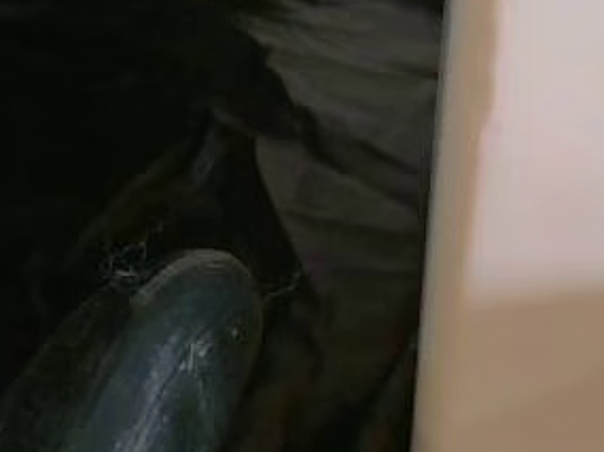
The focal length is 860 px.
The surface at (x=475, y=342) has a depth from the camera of 0.08 m.
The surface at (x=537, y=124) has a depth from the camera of 0.07 m.
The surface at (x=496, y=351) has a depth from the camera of 0.08 m.
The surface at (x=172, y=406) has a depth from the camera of 0.08 m.
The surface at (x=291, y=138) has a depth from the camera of 0.37 m.
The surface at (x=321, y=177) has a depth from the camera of 0.33 m.
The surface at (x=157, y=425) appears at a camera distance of 0.07 m.
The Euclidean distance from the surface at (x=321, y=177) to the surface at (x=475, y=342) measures 0.26 m.
